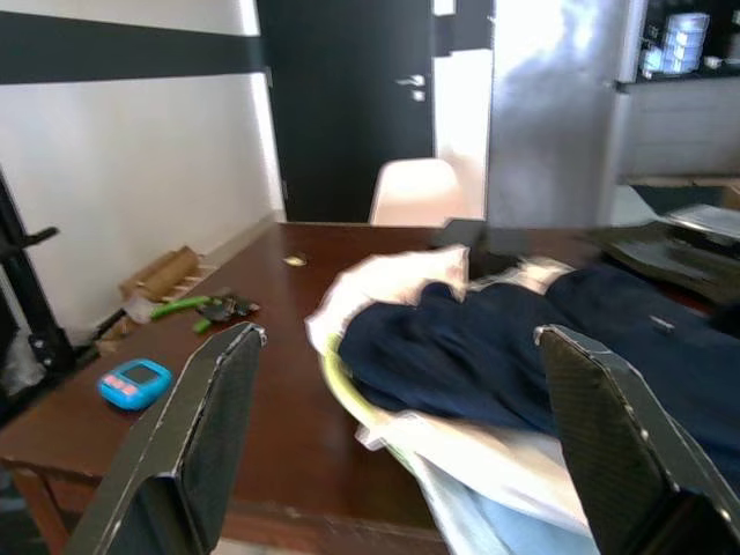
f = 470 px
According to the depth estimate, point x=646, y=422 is 74 mm from the camera.
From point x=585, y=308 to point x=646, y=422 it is 368 mm.
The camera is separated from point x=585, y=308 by 413 mm.
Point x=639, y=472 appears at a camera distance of 72 mm.
